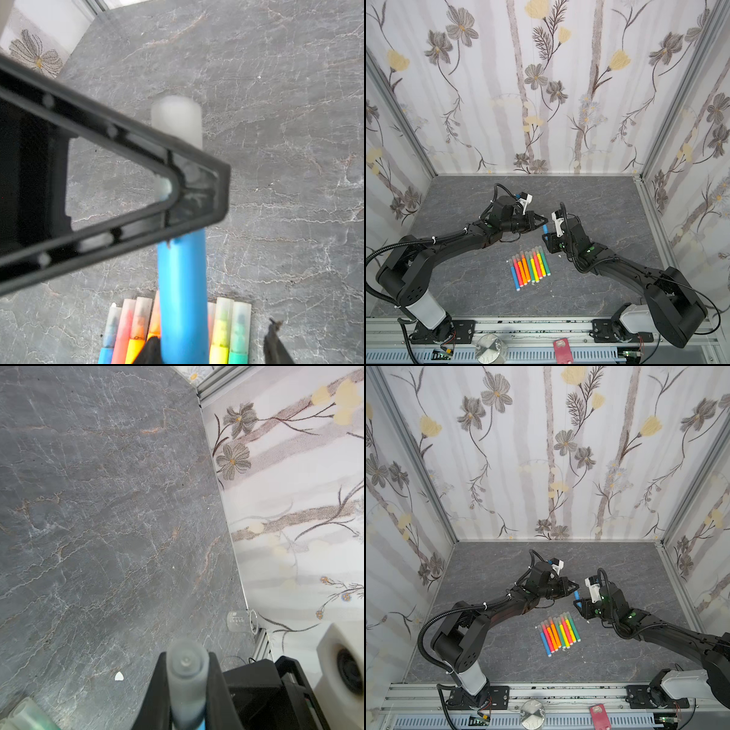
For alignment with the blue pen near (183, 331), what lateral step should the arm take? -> 0.8 centimeters to the left
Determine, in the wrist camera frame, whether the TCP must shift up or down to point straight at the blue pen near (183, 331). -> up
